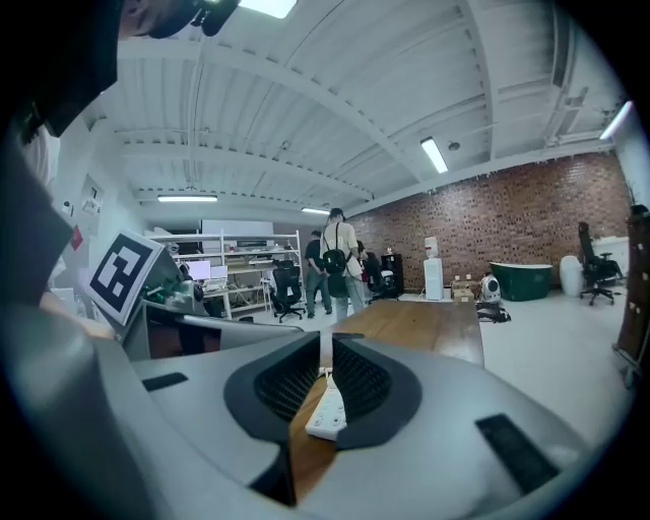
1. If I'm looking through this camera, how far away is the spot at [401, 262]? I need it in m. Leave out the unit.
3.41
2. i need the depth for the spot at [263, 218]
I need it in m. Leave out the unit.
3.92
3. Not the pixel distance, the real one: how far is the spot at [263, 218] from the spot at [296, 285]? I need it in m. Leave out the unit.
2.28
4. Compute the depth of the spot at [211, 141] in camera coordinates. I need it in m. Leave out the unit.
1.49
